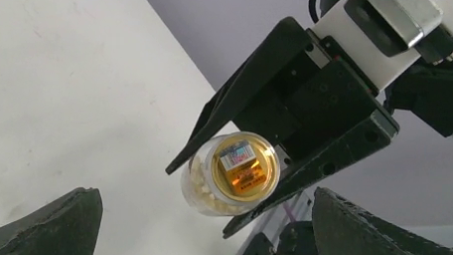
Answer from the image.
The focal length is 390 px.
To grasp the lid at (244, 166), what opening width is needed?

Roughly 38 mm.

